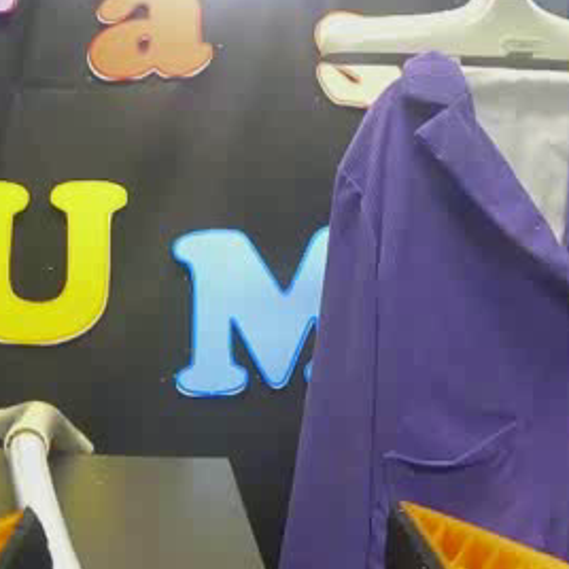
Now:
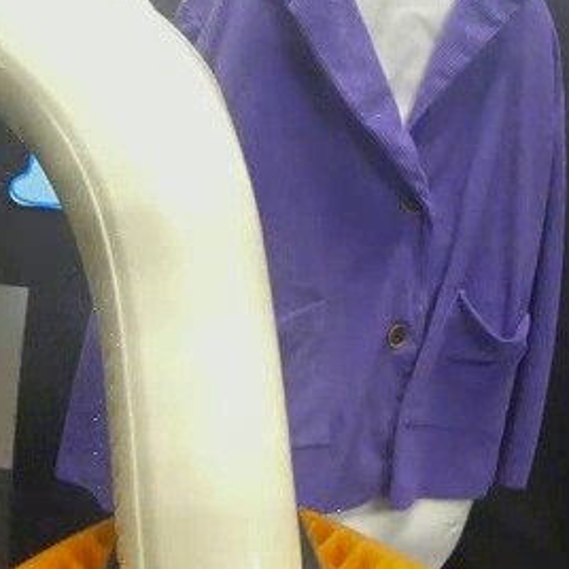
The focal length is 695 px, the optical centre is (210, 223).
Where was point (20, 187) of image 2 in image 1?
[186, 379]
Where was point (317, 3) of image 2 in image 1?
[461, 148]
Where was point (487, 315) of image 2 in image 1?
out of view
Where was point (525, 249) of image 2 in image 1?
out of view
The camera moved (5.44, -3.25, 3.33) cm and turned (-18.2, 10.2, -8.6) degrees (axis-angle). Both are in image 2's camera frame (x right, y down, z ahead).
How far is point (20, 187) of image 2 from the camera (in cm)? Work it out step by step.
Same point in image 1: (186, 379)
Lens distortion: too large to triangulate
Depth by eye ≈ 102.9 cm
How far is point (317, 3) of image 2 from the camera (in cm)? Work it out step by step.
Same point in image 1: (461, 148)
Lens distortion: too large to triangulate
Depth by eye ≈ 51.2 cm
